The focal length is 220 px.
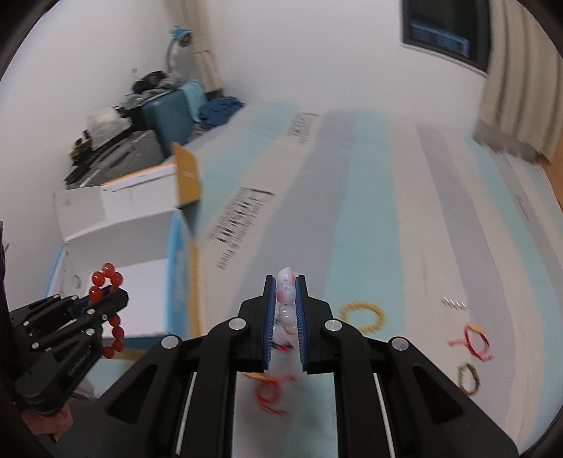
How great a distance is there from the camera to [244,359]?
0.203ft

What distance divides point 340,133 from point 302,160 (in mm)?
254

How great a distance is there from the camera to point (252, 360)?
6.1 centimetres

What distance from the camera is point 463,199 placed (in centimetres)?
51.5

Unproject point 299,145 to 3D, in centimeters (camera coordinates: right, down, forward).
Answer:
(4.5, -30.9, 76.0)

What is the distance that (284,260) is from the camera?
1.340 ft

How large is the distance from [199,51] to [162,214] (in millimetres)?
998

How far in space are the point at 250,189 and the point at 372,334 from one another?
46.1cm

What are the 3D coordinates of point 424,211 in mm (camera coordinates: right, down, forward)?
(361, -48, 492)

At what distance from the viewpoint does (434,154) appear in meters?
0.681

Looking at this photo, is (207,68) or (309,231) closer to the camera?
(309,231)

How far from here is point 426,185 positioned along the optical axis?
568 mm

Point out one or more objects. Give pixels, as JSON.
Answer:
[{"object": "pink bead bracelet", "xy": [286, 299]}]

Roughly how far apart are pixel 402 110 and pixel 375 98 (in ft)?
0.501

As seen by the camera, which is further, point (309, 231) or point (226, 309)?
point (309, 231)

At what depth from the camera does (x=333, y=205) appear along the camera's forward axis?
517 millimetres

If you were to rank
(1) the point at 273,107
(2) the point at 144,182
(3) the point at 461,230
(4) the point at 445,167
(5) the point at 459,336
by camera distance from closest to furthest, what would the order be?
1. (5) the point at 459,336
2. (3) the point at 461,230
3. (2) the point at 144,182
4. (4) the point at 445,167
5. (1) the point at 273,107

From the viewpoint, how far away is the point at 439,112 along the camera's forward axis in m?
0.774
